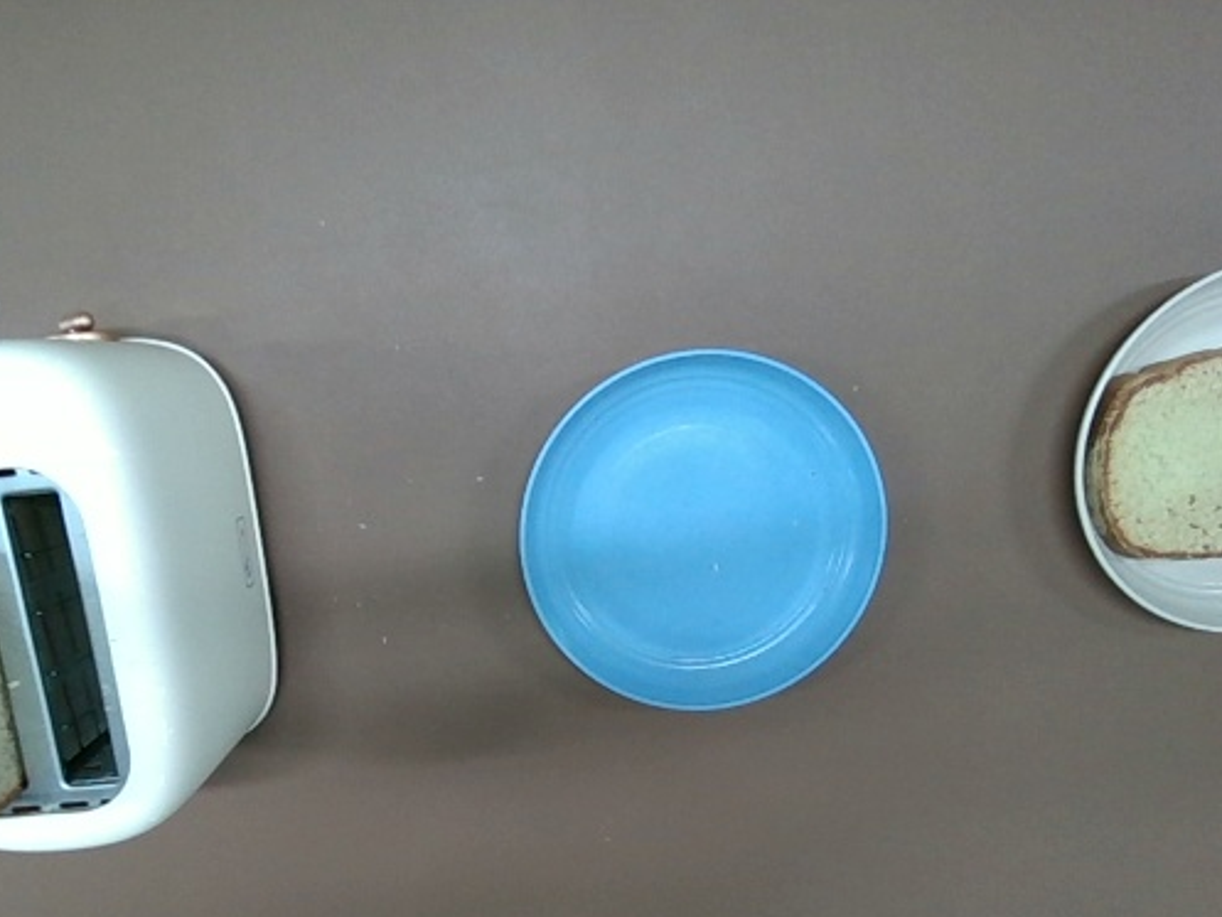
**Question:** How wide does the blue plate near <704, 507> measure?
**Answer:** 19.7 centimetres

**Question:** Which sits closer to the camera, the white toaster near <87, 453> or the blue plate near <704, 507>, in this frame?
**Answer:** The white toaster

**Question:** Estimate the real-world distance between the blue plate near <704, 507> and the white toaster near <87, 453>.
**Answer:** 31.8 centimetres

